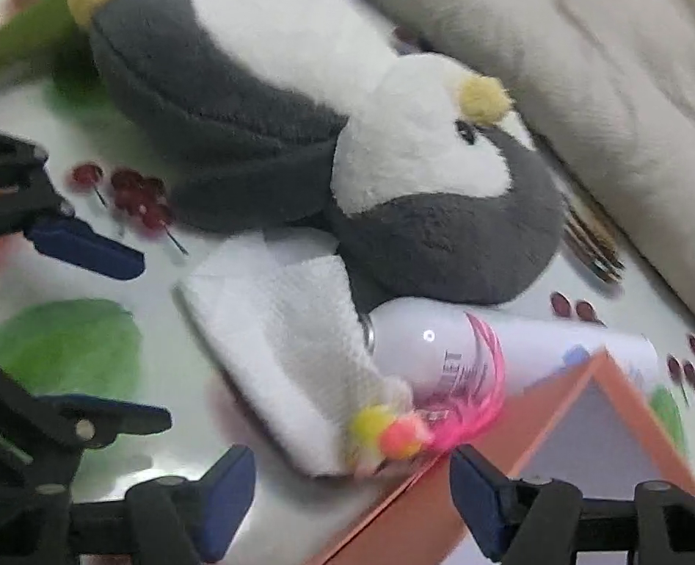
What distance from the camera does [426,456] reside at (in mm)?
253

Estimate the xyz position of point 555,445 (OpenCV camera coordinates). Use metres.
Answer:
(0.110, 0.084, 0.262)

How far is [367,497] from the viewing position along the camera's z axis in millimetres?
273

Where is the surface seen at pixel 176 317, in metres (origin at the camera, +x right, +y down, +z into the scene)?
(-0.091, 0.018, 0.281)

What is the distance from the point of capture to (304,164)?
284 mm

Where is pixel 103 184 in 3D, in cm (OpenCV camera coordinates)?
(-14.5, -6.1, 30.0)

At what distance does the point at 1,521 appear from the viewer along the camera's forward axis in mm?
67

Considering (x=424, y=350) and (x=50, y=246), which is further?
(x=424, y=350)

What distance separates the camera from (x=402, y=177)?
267 mm

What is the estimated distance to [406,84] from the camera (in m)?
0.283

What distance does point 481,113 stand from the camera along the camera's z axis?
0.920 ft

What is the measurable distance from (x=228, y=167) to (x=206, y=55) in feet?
0.208

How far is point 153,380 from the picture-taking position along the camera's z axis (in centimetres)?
25.8

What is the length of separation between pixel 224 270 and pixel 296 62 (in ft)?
0.396

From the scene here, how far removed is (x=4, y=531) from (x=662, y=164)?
526 mm

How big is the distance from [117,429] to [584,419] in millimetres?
208

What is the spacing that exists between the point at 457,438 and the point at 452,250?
0.306 feet

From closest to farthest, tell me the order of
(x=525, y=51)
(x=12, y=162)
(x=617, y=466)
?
(x=12, y=162) → (x=617, y=466) → (x=525, y=51)

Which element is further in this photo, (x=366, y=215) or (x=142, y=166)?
(x=142, y=166)

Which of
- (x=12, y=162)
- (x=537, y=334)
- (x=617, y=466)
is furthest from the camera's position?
(x=537, y=334)

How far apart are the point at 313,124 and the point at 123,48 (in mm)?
110

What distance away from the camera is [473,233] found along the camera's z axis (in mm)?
272

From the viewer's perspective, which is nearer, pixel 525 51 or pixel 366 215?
pixel 366 215
